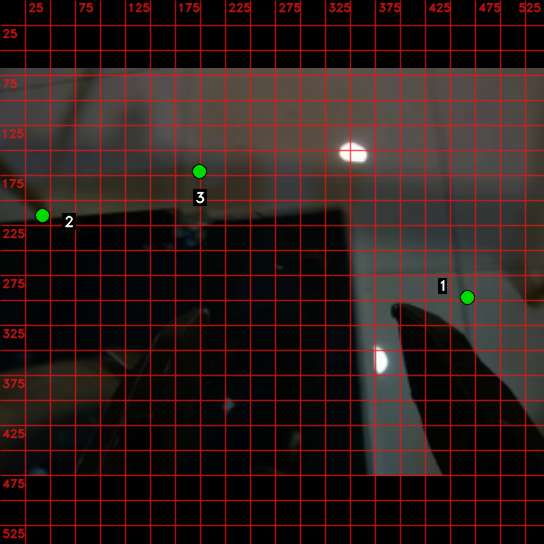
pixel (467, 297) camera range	0.623 m
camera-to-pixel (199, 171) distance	0.781 m
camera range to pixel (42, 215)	0.890 m
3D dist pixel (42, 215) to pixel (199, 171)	0.449 m
